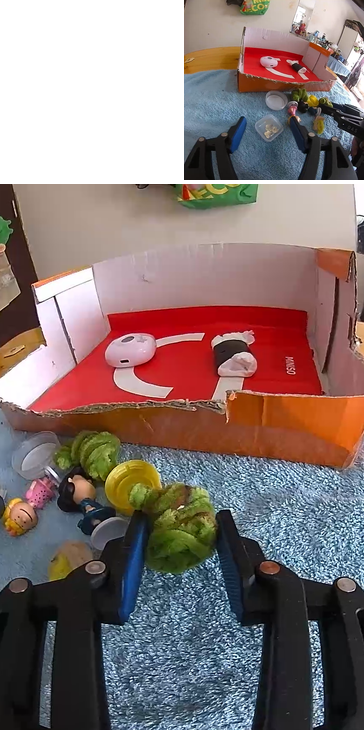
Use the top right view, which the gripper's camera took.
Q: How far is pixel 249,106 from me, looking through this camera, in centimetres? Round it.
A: around 14 centimetres
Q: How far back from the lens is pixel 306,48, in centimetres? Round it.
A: around 33 centimetres
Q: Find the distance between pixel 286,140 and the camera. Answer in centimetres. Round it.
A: around 11 centimetres
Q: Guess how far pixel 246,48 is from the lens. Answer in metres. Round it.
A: around 0.27 metres
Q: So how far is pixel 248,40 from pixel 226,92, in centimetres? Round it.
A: around 21 centimetres
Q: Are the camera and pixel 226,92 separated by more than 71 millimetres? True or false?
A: true
